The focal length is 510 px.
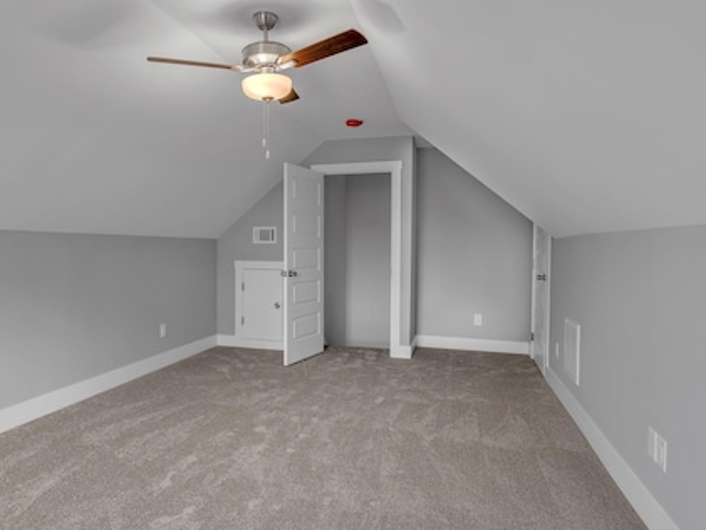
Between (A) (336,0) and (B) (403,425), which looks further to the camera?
(B) (403,425)

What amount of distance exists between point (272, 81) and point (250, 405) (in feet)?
7.59

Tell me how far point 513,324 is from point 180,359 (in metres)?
3.56

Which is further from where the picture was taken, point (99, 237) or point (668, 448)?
point (99, 237)

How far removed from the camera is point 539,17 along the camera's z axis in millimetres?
1428

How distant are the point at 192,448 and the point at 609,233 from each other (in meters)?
2.62

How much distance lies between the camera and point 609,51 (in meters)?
1.34

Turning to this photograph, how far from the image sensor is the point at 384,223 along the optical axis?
6113 millimetres

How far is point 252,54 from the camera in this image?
2.51 metres

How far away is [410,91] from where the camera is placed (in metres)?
3.30

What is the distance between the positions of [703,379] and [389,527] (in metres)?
1.27

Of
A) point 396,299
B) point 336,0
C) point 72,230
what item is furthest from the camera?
point 396,299

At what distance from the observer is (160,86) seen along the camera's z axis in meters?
2.90

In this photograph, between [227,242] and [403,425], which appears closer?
[403,425]

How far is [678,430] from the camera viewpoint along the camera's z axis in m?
2.02

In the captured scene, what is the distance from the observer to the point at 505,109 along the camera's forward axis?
7.72 ft

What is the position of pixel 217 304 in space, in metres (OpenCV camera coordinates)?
(-1.57, 0.45, 5.76)

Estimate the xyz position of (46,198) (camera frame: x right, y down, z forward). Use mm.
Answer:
(-1948, -420, 3085)

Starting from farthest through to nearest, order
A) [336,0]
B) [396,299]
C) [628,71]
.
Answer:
[396,299]
[336,0]
[628,71]

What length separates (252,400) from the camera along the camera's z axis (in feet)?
12.6

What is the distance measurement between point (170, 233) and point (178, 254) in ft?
0.86

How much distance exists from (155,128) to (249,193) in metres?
2.04

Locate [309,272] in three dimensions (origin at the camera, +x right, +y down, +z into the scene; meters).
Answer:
(-0.47, 0.08, 5.32)
